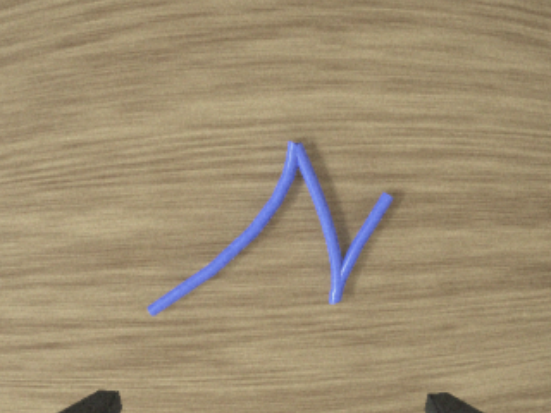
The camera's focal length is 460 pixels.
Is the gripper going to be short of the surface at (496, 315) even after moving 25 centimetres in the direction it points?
no

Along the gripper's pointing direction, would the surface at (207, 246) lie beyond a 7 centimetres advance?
yes

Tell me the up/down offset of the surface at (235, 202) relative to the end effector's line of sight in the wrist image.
up: 3.1 centimetres

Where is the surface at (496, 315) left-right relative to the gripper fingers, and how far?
right: 12.3 centimetres

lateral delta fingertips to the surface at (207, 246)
left: 3.2 centimetres

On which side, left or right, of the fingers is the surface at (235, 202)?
left

